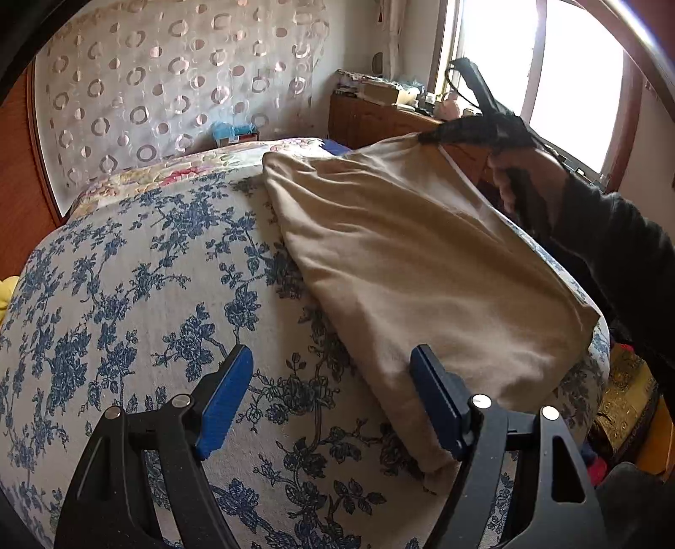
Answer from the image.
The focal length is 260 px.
[request] distance from camera to the surface at 172,379, in inches? Answer in JSON.
[reply] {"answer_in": 4.7}
[request] Tell me how far into the scene the surface at 262,387 sits, measured from the camera. Answer in inches. Answer in JSON.
[reply] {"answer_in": 5.0}
[request] Which is farther from the spot the photo was taken from, the surface at 216,110 or the surface at 259,366? Answer in JSON.
[reply] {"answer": "surface at 216,110"}
[request] The surface at 259,366 to the surface at 262,387, how far, in inches? Answer in JSON.
[reply] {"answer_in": 0.5}
[request] Figure out whether the surface at 492,246 or the surface at 158,97 is nearer the camera. Answer in JSON.
[reply] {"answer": "surface at 492,246"}
[request] Need depth of the surface at 230,75 from the camera. Answer in inches. Answer in JSON.
[reply] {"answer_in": 50.4}
[request] Judging from the image, how far is the surface at 158,97 from the surface at 492,246, in inches? Answer in JSON.
[reply] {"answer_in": 78.2}
